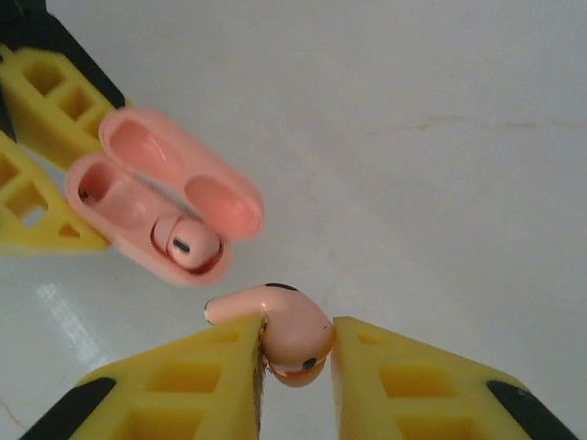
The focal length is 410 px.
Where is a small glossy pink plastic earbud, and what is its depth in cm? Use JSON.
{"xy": [298, 339], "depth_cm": 8.1}
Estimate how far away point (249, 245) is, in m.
0.237
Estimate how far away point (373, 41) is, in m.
0.272
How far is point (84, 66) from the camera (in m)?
0.138
